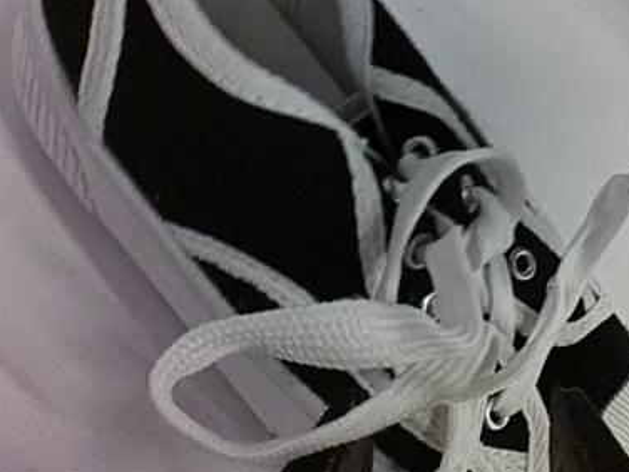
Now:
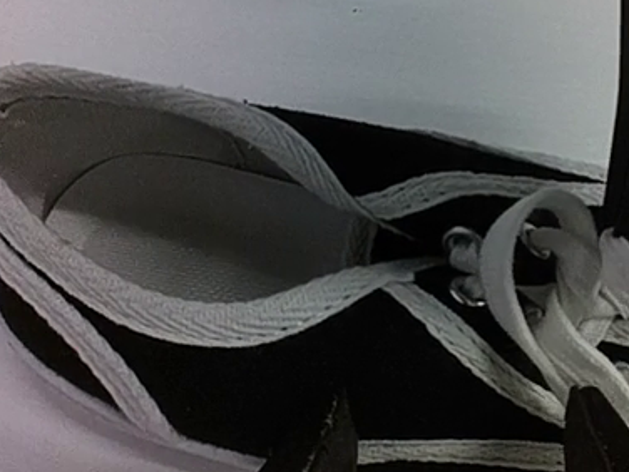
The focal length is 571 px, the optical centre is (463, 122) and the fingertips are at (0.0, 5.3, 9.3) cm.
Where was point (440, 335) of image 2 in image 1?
[357, 194]
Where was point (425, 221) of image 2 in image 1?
[405, 122]
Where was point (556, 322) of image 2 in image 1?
[450, 249]
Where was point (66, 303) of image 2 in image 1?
out of view
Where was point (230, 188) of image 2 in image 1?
[266, 26]
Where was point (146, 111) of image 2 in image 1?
out of view
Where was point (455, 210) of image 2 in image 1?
[432, 126]
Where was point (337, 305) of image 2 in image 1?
[305, 113]
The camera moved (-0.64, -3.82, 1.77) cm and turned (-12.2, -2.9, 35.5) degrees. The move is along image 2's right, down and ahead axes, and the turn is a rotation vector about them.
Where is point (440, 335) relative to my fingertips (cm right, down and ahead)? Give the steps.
In image 1: (357, 194)
Lens distortion: small
With the camera's turn undone = (357, 194) rotated by (12.2, 2.9, -35.5) degrees = (410, 118)
Parallax in y = 118 - 335 = -217 px
Pixels from centre = 118 - 122 = -4 px
Depth = (focal length × move down - pixels from centre × move ahead) / parallax = (571 × (-3.82) - (-4) × 1.77) / (-217) = (-2181.22 - (-7.08)) / (-217) = -2174.14 / (-217) = 10.0 cm
Right of the camera ≈ -0.4 cm
Down from the camera ≈ 3.9 cm
From the fingertips = (right, down, depth) - fingertips = (-0.4, 3.9, 10.0) - (0.0, 5.3, 9.3) = (-0.4, -1.4, 0.7) cm
Would the fingertips close on that exact spot? maybe
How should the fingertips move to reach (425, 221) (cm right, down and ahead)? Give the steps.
In image 1: (405, 122)
Lens distortion: small
With the camera's turn undone = (405, 122) rotated by (12.2, 2.9, -35.5) degrees = (406, 32)
Parallax in y = 32 - 221 = -189 px
Pixels from centre = 32 - 122 = -90 px
Depth = (focal length × move down - pixels from centre × move ahead) / parallax = (571 × (-3.82) - (-90) × 1.77) / (-189) = (-2181.22 - (-159.3)) / (-189) = -2021.92 / (-189) = 10.7 cm
Right of the camera = (x - centre x) × depth / focal length = (425 - 463) × 10.7 / 571 = -0.7 cm
Down from the camera = (y - centre y) × depth / focal length = (221 - 122) × 10.7 / 571 = 1.9 cm
From the fingertips = (right, down, depth) - fingertips = (-0.7, 1.9, 10.7) - (0.0, 5.3, 9.3) = (-0.7, -3.4, 1.4) cm
Would the fingertips close on that exact spot? no
